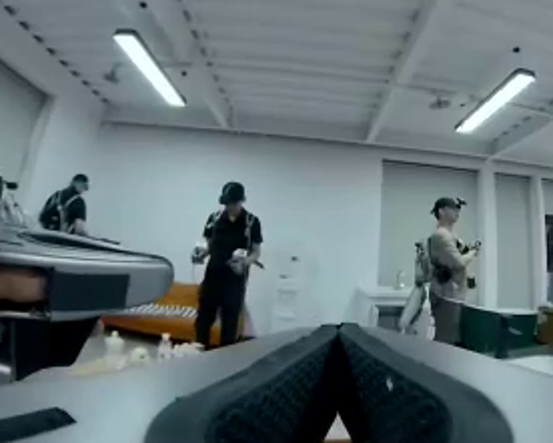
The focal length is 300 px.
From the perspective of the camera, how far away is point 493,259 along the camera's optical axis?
11.173ft

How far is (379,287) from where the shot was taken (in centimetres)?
351.5

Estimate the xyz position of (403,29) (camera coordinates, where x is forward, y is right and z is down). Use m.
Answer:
(1.862, 0.913, -1.447)

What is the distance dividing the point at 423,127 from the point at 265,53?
2185 millimetres

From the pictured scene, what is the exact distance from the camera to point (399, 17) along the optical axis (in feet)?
5.733

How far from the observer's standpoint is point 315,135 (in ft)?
12.220

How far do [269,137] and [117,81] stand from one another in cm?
194.5

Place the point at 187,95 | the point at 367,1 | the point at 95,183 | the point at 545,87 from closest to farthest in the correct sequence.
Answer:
the point at 367,1, the point at 545,87, the point at 187,95, the point at 95,183

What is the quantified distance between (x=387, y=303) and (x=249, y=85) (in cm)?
280.7

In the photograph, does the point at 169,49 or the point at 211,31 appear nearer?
the point at 211,31

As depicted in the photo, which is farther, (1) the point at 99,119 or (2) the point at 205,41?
(1) the point at 99,119

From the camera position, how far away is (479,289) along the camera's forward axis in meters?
3.474

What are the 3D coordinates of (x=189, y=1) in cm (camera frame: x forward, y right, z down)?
(196.4, -73.2, -162.5)

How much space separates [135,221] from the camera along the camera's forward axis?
12.910 feet

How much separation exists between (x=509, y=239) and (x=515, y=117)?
6.000 feet

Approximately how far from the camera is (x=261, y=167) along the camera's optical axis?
152.69 inches

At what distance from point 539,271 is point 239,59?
15.608 feet

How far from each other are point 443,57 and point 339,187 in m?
2.041

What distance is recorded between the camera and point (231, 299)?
2373mm

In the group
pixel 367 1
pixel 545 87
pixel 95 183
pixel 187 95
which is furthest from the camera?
pixel 95 183

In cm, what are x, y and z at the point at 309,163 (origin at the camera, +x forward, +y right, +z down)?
(383.3, 41.3, -74.3)

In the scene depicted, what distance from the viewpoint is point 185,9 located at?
2052mm

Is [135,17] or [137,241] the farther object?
[137,241]
